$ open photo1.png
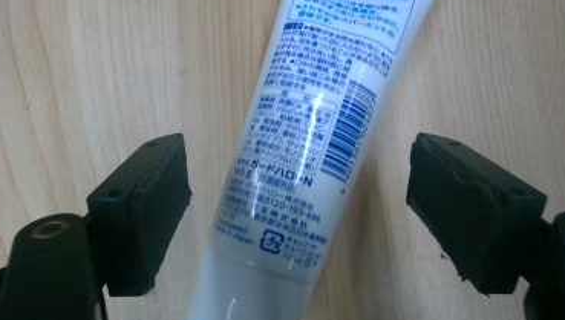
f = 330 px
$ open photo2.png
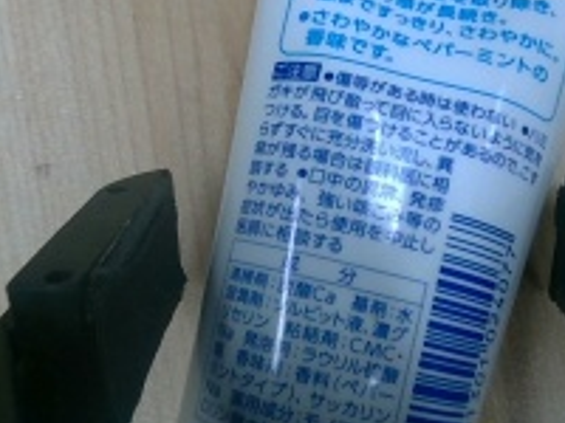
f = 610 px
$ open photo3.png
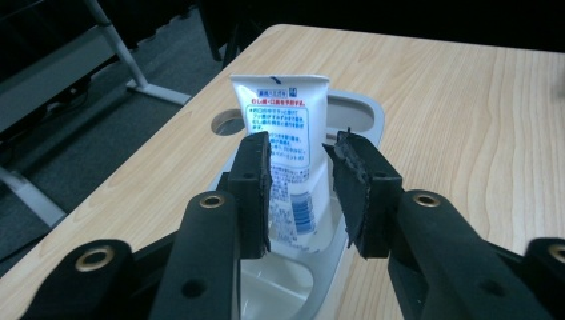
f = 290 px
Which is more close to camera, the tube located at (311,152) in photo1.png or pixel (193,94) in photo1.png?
Looks like the tube located at (311,152) in photo1.png.
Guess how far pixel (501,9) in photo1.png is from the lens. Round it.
Estimated at 13 cm.
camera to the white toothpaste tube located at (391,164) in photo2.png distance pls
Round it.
Its depth is about 8 cm.
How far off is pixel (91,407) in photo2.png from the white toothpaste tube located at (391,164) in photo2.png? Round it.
Approximately 5 cm.
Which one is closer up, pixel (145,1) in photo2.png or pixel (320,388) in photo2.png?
It looks like pixel (320,388) in photo2.png is nearer.
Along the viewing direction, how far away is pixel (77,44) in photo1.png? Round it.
It's about 15 cm away.
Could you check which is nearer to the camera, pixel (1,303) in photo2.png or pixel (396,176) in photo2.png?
pixel (396,176) in photo2.png
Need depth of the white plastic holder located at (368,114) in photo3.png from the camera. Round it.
18 cm, roughly.
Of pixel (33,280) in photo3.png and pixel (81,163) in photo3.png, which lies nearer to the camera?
Pixel (33,280) in photo3.png is closer to the camera.
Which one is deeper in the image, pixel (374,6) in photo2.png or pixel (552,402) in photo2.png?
Pixel (552,402) in photo2.png, I'd say.
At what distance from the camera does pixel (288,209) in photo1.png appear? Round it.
It's about 11 cm away.
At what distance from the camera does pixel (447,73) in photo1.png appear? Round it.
Approximately 13 cm.
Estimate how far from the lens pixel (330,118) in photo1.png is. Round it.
11 cm, roughly.
